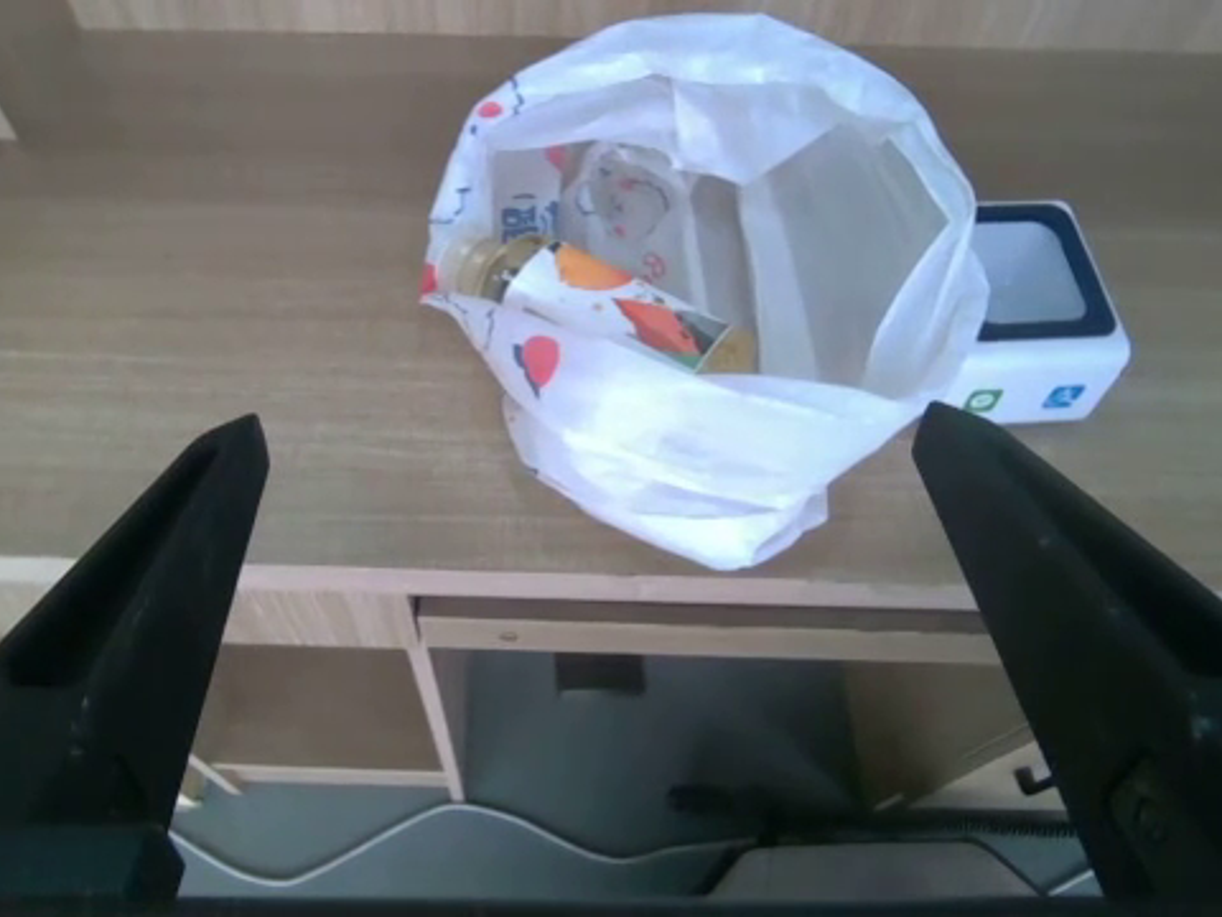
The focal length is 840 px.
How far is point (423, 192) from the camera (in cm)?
56.5
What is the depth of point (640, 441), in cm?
37.1
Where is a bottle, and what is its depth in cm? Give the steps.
Position in the image: (528, 271)
Endpoints: (447, 248), (755, 348)
Apparent span = sqrt((755 - 447)^2 + (348 - 248)^2) = 324 px
True span: about 18.0 cm
Depth = focal length * true span / apparent span = 840 * 18.0 / 324 = 46.7 cm
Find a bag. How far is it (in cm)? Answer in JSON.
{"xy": [703, 149], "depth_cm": 51.4}
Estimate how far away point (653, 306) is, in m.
0.428
